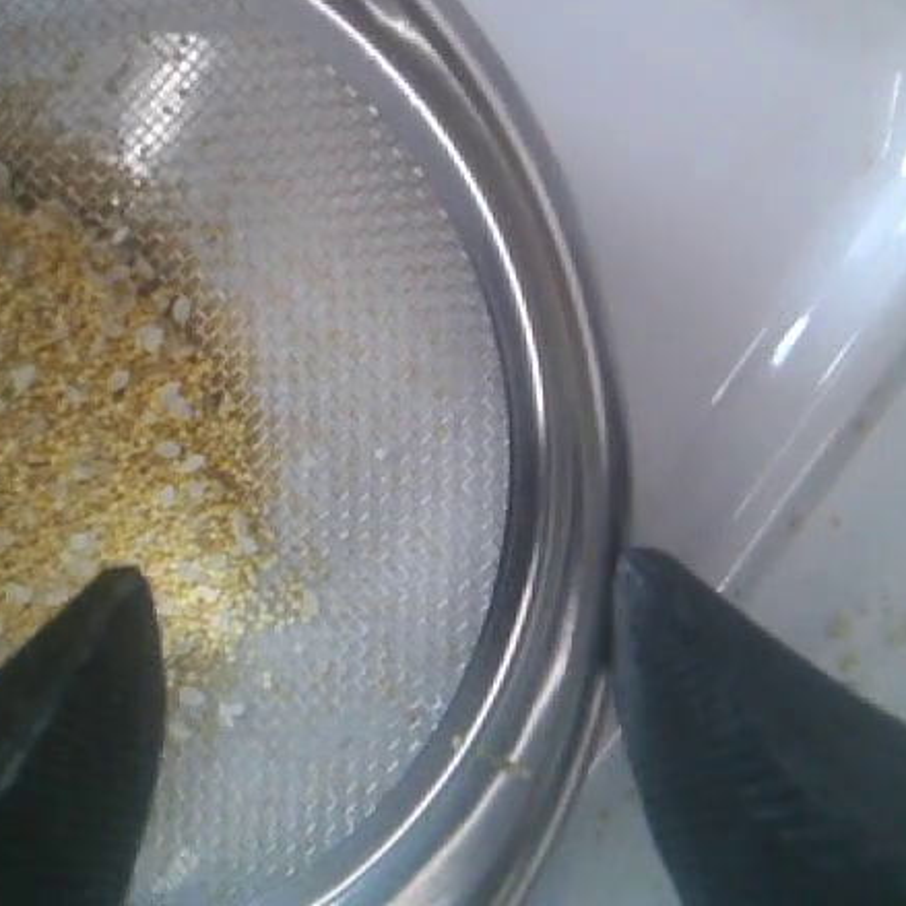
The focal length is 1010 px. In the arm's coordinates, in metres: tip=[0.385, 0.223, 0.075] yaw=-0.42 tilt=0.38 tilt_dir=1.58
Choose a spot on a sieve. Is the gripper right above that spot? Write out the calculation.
Sieve: pixel (279, 75)
Going straight down, the gripper lands at: (416, 568)
Offset right in the picture ≈ -0.025 m
Offset up in the picture ≈ 0.083 m
Picture right, in the arm's axes = (cos(yaw), sin(yaw)) = (cos(-0.42), sin(-0.42)) = (0.913, -0.408)
Picture up, in the arm's axes = (-sin(yaw), cos(yaw)) = (0.408, 0.913)
Move = offset right * picture right + offset up * picture up = -0.025 * (0.913, -0.408) + 0.083 * (0.408, 0.913) = (0.011, 0.086) m
New position = tip + move = (0.385, 0.223) + (0.011, 0.086) = (0.396, 0.309) m
Length of the move = sqrt(0.011^2 + 0.086^2) = 0.087 m
Lined up (within 0.02 m)? 0.087 >= 0.02, so no
